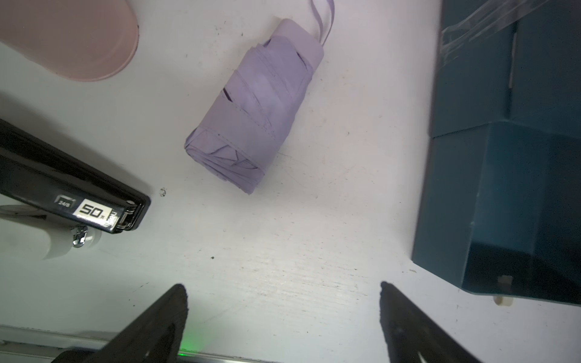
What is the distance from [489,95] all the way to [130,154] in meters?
0.342

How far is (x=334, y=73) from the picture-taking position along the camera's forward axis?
23.2 centimetres

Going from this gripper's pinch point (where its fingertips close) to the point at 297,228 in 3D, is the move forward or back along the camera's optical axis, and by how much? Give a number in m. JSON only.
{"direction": "forward", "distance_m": 0.127}

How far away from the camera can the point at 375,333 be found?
237 millimetres

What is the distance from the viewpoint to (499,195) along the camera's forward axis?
0.877 feet

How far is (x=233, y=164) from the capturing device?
0.176 metres

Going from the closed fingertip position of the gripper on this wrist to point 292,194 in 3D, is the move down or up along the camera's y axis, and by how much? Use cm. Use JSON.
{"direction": "up", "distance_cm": 3.5}

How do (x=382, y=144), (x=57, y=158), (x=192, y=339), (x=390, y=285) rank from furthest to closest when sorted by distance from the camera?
(x=382, y=144) → (x=192, y=339) → (x=57, y=158) → (x=390, y=285)

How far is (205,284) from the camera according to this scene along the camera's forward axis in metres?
0.205

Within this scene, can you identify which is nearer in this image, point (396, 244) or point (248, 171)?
point (248, 171)

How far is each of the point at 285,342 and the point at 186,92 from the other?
26.6cm

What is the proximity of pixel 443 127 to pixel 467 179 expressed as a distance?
6.2 cm

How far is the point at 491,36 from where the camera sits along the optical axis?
19.3 cm

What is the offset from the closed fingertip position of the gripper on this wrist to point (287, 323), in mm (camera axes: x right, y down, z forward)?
(1, 95, 124)

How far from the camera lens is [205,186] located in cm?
20.7

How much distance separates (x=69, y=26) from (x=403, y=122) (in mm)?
300

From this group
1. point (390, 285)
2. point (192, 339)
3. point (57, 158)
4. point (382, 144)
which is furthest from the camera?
point (382, 144)

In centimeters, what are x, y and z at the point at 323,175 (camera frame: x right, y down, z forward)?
(4.2, -0.4, 22.8)

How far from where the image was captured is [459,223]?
0.206 meters

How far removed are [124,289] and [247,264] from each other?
11.5cm

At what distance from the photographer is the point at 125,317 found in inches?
7.54

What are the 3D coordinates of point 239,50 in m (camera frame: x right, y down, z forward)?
(-0.050, -0.127, 0.214)

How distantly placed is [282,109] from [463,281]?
0.232 meters

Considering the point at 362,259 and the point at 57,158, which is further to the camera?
the point at 362,259

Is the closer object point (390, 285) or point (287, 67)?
point (390, 285)

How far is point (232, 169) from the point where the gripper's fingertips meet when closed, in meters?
0.111

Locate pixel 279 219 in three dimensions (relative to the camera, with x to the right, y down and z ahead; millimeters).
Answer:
(-8, 40, 219)
